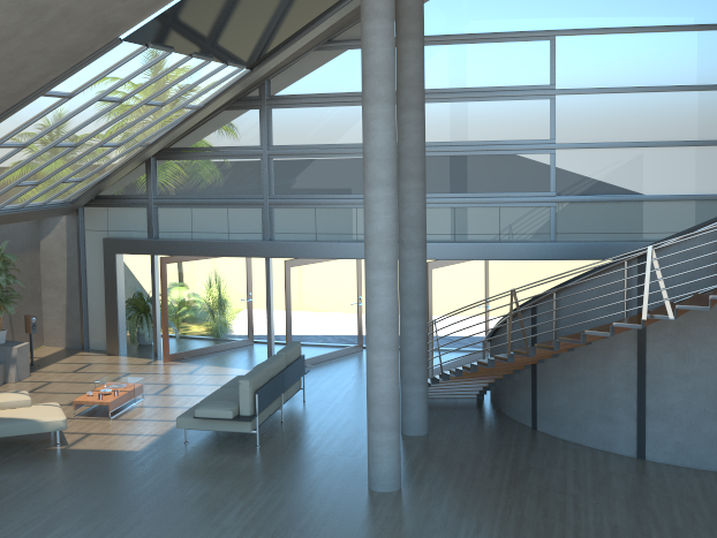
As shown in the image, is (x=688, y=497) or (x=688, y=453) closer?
(x=688, y=497)

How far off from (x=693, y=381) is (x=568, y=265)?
21069 mm

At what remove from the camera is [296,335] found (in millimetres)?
18178

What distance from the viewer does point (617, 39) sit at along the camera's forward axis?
1689cm

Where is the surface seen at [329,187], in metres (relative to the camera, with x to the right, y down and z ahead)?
(-0.52, -1.44, 18.00)

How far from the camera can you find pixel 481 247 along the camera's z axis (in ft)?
56.7

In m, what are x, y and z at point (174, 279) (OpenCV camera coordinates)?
(-3.43, 0.20, 18.91)

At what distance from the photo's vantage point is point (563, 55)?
55.8 ft

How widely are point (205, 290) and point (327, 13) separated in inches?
248

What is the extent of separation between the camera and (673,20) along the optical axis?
16.8 metres

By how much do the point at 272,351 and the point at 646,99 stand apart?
306 inches

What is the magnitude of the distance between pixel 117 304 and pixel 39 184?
3619 mm

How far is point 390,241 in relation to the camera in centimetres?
1144

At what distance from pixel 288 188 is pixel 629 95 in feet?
19.6

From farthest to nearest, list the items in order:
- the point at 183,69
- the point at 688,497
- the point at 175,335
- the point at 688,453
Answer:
the point at 175,335
the point at 183,69
the point at 688,453
the point at 688,497

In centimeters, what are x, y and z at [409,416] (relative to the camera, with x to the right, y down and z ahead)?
(69, 199, 1399)

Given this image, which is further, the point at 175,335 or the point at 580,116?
the point at 175,335

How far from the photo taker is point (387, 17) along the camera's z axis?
36.6ft

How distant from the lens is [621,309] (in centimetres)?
1290

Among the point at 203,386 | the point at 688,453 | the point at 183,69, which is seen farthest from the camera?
the point at 203,386

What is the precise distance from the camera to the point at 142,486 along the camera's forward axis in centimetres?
1193

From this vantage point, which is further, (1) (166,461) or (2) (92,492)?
(1) (166,461)

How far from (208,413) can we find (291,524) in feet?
9.74
